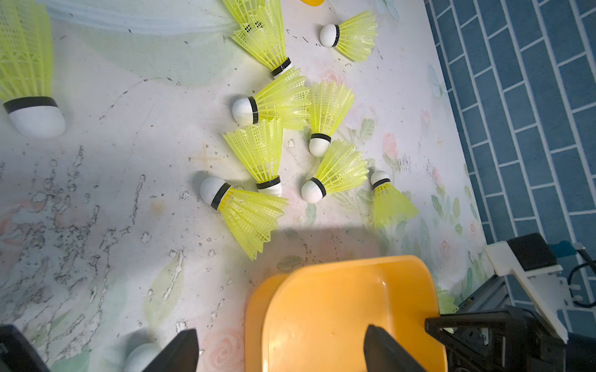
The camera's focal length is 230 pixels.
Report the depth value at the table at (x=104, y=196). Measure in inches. 6.7
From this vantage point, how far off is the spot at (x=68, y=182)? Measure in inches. 6.3
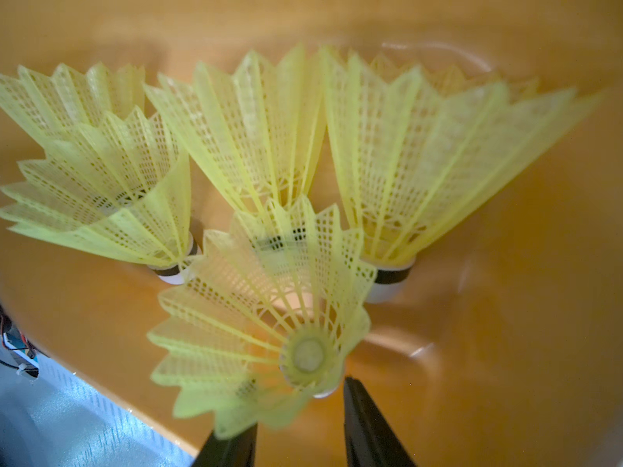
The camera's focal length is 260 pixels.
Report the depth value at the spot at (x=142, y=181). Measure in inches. 4.6
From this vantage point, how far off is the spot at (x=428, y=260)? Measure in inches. 4.4
